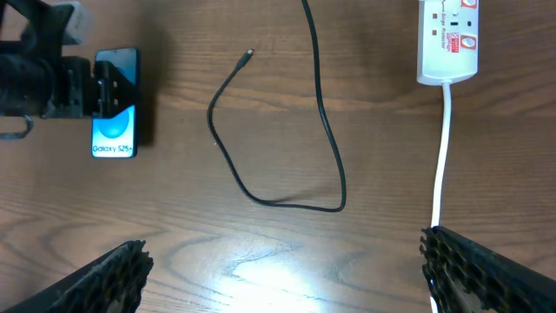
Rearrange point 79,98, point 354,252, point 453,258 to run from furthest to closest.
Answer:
point 354,252, point 79,98, point 453,258

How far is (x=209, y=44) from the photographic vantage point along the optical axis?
42.6cm

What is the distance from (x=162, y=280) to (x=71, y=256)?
15.8 centimetres

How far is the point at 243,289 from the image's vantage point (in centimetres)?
37.7

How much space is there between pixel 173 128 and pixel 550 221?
19.48 inches

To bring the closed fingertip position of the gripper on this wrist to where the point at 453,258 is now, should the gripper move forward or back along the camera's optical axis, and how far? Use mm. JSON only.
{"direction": "back", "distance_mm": 18}

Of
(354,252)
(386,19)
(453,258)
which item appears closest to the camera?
(453,258)

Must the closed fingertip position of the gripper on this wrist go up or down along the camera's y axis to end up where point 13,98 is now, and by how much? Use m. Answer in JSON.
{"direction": "up", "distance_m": 0.087}

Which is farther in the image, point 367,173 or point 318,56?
point 318,56

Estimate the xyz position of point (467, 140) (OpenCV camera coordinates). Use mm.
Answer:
(240, -18, 349)

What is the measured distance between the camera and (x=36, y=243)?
0.44 meters

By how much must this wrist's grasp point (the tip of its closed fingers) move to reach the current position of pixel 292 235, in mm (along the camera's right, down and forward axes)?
(23, 71, 279)

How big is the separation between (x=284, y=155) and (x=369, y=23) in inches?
8.56

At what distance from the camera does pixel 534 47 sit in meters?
0.35

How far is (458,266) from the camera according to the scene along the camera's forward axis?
7.5cm

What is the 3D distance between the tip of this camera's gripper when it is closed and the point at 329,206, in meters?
0.29

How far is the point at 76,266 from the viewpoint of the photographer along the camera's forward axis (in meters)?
0.43

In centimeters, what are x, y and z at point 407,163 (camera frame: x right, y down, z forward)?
(16.8, 1.0, 35.9)

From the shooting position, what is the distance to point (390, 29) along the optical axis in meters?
0.38

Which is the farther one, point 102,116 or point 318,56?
point 318,56

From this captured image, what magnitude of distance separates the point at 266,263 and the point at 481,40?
15.89 inches

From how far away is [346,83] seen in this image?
0.38m

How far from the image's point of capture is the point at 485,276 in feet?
0.22

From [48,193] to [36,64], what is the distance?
26.0 centimetres

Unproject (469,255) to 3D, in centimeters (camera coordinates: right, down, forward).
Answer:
(5.1, 2.6, 7.3)

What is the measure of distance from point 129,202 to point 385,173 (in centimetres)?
36.8

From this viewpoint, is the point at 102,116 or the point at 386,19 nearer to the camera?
the point at 102,116
